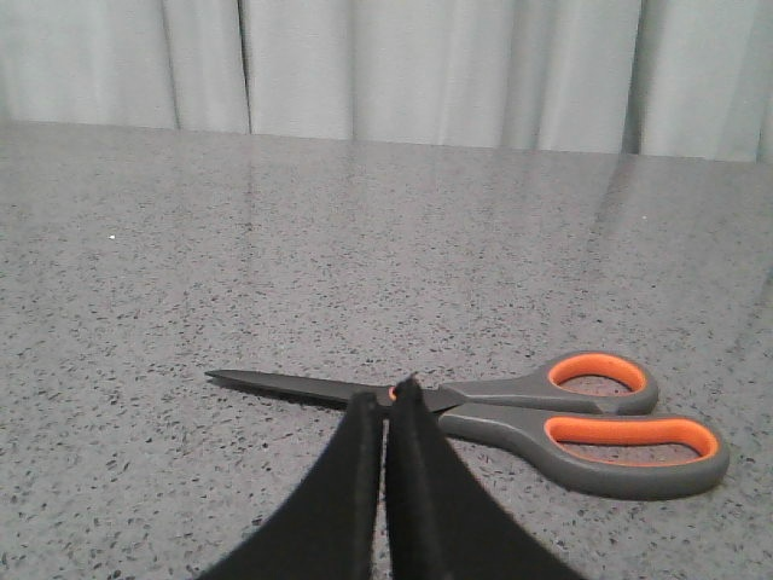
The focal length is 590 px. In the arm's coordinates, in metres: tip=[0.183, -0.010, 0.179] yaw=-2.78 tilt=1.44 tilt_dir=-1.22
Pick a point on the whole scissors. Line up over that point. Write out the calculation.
Whole scissors: pixel (507, 405)
Where the gripper would land: below the picture
Offset right in the picture ≈ 0.055 m
Offset up in the picture ≈ 0.097 m
Picture right, in the arm's axes = (cos(yaw), sin(yaw)) = (cos(-2.78), sin(-2.78)) = (-0.935, -0.354)
Picture up, in the arm's axes = (-sin(yaw), cos(yaw)) = (0.354, -0.935)
Move = offset right × picture right + offset up × picture up = 0.055 × (-0.935, -0.354) + 0.097 × (0.354, -0.935) = (-0.017, -0.110) m
Goal = tip + move = (0.183, -0.010) + (-0.017, -0.110) = (0.166, -0.120) m
Distance to move = √((-0.017)² + (-0.110)²) = 0.111 m
Lined up before the move (within 0.02 m)? 0.111 ≥ 0.02, so no
